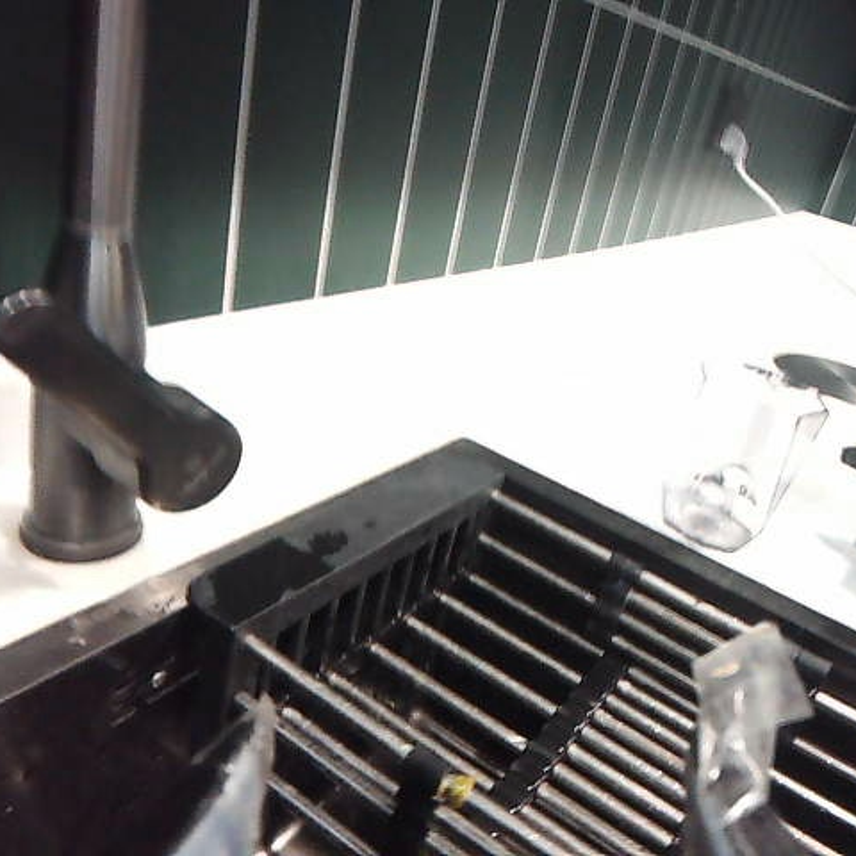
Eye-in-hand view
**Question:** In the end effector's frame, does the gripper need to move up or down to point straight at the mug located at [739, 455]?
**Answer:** Go down.

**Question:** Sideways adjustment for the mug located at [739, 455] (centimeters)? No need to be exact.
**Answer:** Close to 12 centimetres right.

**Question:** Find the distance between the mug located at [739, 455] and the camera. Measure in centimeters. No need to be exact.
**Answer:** Around 48 centimetres.

